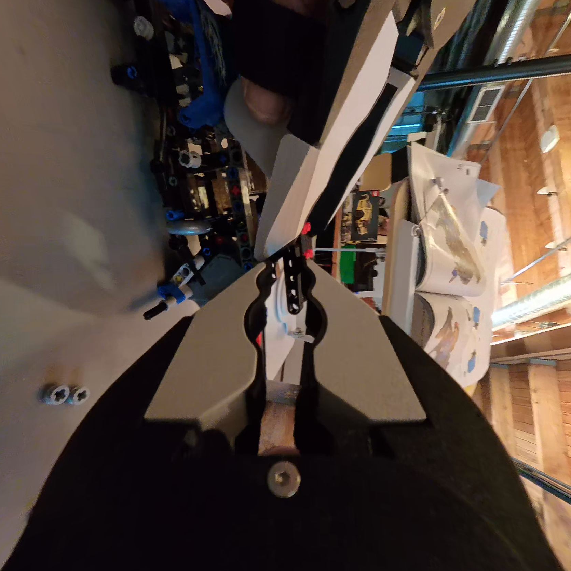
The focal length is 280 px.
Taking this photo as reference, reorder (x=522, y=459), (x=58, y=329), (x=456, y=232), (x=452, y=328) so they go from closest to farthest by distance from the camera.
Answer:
(x=58, y=329)
(x=452, y=328)
(x=456, y=232)
(x=522, y=459)

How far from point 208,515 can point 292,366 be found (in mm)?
513

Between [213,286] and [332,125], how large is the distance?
11.0 centimetres

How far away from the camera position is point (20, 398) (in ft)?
0.335

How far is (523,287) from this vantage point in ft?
13.502

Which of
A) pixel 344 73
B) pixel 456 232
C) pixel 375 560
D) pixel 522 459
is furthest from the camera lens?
pixel 522 459

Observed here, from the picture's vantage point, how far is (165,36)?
133mm

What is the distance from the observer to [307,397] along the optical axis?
268 mm

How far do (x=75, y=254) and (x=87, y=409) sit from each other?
72 mm

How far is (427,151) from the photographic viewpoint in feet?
1.172

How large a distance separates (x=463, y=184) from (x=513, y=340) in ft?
11.079

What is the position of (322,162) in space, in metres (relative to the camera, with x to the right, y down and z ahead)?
(0.014, -0.047, 0.106)

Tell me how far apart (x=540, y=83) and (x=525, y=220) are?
192.2cm

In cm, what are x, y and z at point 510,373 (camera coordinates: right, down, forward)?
(389.1, 152.7, 472.8)

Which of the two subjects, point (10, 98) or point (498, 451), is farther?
point (10, 98)

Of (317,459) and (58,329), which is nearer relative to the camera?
(317,459)

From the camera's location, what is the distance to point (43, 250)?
0.107m

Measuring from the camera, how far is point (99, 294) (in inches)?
5.18

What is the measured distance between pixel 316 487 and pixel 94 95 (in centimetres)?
16.8

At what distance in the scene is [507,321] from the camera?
11.693 ft

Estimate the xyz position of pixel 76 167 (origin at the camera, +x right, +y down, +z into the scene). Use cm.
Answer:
(-8.9, -5.0, 11.8)

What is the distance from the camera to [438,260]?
13.03 inches

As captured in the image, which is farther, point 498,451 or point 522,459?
point 522,459
